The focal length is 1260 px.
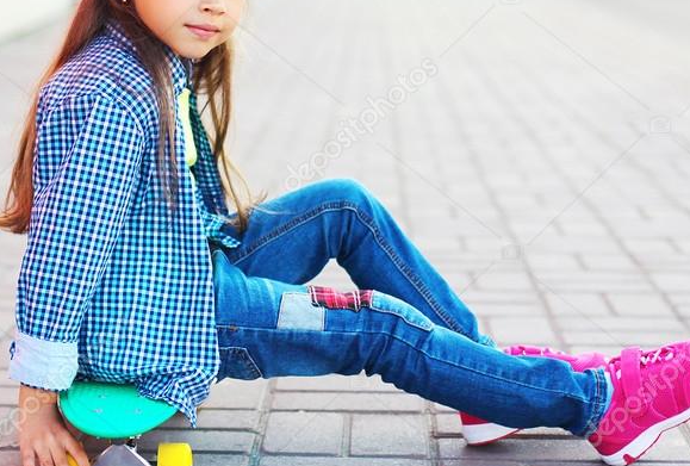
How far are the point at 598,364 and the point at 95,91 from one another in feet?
3.56

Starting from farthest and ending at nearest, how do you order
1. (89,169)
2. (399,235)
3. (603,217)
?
(603,217)
(399,235)
(89,169)

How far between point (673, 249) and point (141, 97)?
2415 mm

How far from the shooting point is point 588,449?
8.15 ft

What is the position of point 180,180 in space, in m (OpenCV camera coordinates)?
(-0.29, -0.09, 2.18)

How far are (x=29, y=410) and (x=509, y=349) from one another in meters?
0.95

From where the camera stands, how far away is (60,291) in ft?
6.82

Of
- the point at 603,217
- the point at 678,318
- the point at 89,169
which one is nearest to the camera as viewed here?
the point at 89,169

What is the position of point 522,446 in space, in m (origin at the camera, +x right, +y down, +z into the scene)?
(0.35, 0.42, 2.50)

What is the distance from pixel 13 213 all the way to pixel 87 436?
49cm

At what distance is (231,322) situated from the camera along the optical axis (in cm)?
224

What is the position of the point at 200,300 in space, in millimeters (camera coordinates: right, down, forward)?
(-253, 119, 2212)

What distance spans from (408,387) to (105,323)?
571 millimetres

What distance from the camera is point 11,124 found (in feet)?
21.1

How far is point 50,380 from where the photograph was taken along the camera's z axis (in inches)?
82.9

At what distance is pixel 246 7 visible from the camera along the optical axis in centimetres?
237

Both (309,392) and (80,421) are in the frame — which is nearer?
(80,421)

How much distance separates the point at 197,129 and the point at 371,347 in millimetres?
586

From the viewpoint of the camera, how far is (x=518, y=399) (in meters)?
2.33

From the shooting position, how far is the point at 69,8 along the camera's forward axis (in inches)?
507

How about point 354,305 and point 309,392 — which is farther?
point 309,392

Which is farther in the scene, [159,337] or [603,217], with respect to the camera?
[603,217]

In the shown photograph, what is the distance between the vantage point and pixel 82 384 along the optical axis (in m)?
2.20
